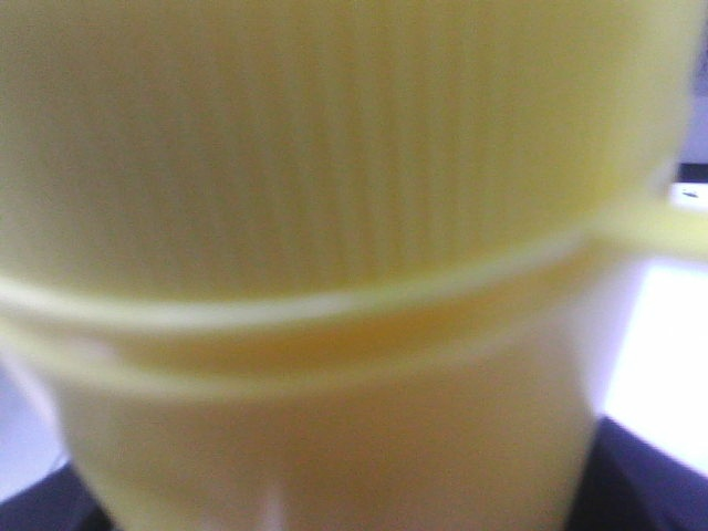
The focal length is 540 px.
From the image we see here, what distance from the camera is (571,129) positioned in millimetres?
143

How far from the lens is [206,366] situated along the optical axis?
0.109 metres

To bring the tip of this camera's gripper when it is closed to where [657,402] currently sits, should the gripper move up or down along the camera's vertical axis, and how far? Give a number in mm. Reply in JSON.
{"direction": "down", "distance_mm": 19}

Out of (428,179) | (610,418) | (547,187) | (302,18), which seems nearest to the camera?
(610,418)

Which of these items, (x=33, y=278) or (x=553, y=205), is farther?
(x=553, y=205)

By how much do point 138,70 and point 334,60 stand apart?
1.35 inches

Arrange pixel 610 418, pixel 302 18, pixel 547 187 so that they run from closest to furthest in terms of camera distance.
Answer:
pixel 610 418
pixel 302 18
pixel 547 187

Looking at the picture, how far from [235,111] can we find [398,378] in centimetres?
5.7

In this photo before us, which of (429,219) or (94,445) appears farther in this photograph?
(429,219)

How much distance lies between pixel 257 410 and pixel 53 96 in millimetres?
67

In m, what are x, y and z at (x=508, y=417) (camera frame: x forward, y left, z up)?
(0.092, -0.026, -0.028)

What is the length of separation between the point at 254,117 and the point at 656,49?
142 millimetres

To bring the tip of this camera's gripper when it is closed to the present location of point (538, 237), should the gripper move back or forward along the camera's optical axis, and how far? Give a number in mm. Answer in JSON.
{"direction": "forward", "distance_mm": 32}

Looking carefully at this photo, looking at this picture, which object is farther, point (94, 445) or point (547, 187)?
point (547, 187)

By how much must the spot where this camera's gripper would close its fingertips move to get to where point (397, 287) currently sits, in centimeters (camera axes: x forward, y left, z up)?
(0.5, -0.8, 2.4)

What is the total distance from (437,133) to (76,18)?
2.71 inches

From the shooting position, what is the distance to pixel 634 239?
0.686 feet

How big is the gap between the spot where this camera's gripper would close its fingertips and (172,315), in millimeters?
45

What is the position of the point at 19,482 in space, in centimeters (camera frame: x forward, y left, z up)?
(14.4, 8.7, -6.0)

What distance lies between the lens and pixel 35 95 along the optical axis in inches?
3.91

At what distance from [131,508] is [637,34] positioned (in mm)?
172

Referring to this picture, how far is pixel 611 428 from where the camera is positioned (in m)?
0.069

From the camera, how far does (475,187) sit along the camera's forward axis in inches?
4.87

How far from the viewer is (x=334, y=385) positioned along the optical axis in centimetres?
9.8

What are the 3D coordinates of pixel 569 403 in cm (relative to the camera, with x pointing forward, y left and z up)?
(12.1, -4.8, -3.3)

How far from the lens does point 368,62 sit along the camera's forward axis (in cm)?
10.2

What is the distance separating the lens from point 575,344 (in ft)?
0.507
